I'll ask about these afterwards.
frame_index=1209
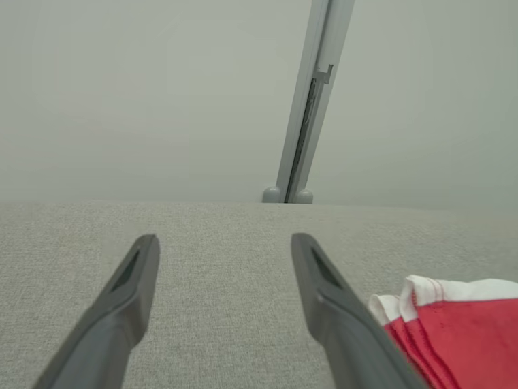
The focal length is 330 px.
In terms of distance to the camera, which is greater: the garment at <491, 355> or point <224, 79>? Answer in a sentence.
When the garment at <491, 355> and point <224, 79> are compared by camera distance, the farther is point <224, 79>.
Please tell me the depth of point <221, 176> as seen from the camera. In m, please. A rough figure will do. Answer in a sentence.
In camera coordinates, point <221, 176> has a depth of 0.73 meters.
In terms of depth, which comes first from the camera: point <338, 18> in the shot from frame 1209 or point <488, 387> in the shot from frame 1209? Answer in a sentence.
Out of point <338, 18> in the shot from frame 1209 and point <488, 387> in the shot from frame 1209, closest to the camera is point <488, 387> in the shot from frame 1209.
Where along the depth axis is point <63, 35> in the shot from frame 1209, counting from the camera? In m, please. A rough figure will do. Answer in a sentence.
The distance from the camera to point <63, 35> in the shot from frame 1209 is 0.55 meters.
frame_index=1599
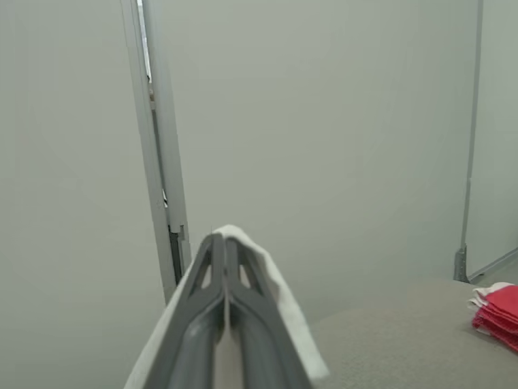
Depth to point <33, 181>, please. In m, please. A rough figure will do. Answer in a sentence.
Point <33, 181> sits 0.55 meters from the camera.
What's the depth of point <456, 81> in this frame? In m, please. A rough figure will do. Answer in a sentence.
Point <456, 81> appears at a camera distance of 1.13 meters.
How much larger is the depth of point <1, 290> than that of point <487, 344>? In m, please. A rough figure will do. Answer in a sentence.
Relative to the camera, point <1, 290> is deeper than point <487, 344> by 0.07 meters.
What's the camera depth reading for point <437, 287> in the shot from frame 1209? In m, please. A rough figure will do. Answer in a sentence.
The distance from the camera to point <437, 287> in the shot from frame 1209 is 0.18 meters.
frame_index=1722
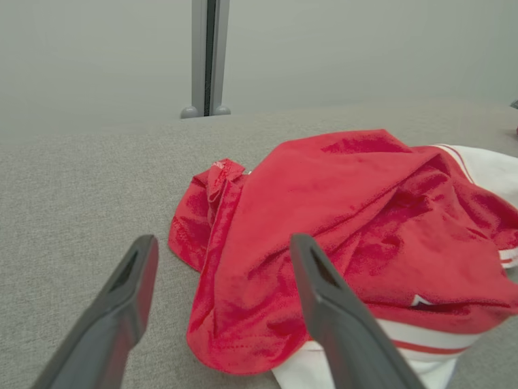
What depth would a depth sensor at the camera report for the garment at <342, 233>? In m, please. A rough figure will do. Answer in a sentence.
From the viewpoint of this photo, the garment at <342, 233> is 0.20 meters away.
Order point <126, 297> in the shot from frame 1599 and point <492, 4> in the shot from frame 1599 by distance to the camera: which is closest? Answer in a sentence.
Weighing point <126, 297> in the shot from frame 1599 against point <492, 4> in the shot from frame 1599 for camera distance, the nearer is point <126, 297> in the shot from frame 1599.
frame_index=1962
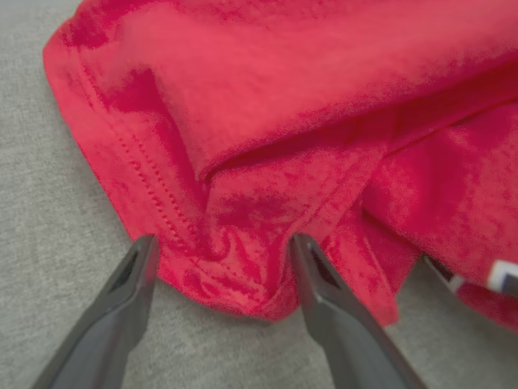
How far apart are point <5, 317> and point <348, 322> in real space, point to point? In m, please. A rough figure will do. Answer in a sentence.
Point <5, 317> and point <348, 322> are 0.10 meters apart.
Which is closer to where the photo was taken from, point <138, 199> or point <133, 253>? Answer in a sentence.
Depth-wise, of point <138, 199> and point <133, 253>, the nearer is point <133, 253>.
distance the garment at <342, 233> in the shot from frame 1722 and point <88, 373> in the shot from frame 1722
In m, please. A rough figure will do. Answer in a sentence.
Going straight from the garment at <342, 233> in the shot from frame 1722 to point <88, 373> in the shot from frame 1722 covers 0.16 meters.
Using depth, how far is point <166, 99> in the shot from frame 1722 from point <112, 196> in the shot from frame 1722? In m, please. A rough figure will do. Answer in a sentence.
The 3D distance between point <166, 99> in the shot from frame 1722 and point <112, 196> in the shot from frame 1722 comes to 0.50 meters.
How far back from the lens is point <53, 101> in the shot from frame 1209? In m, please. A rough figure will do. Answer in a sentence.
Relative to the camera, point <53, 101> in the shot from frame 1209 sits at a depth of 0.59 meters.
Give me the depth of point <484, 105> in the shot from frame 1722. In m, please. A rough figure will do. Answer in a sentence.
Measured from the camera, point <484, 105> in the shot from frame 1722 is 0.60 meters away.
